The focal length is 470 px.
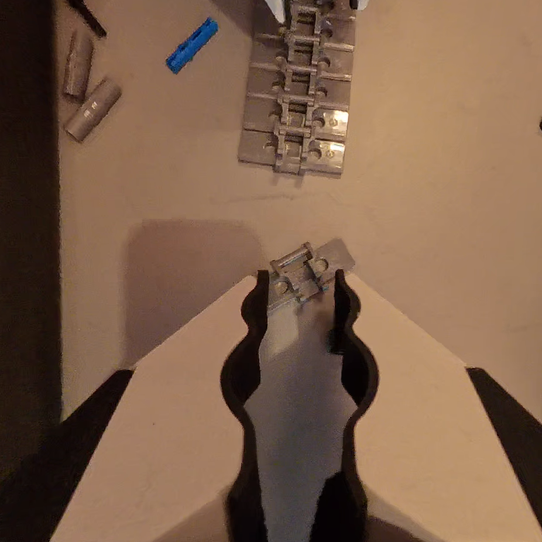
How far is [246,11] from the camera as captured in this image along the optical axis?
0.635ft

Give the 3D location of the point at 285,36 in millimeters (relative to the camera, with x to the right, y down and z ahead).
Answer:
(7, -85, 185)

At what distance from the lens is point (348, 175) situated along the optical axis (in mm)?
179

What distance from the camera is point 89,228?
0.173 m

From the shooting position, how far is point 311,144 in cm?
17.9

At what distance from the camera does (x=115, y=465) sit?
0.072m

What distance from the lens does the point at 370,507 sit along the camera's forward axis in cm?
6.5

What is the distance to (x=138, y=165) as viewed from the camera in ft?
0.587

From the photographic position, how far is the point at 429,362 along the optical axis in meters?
0.093

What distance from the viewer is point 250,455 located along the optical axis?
0.240ft
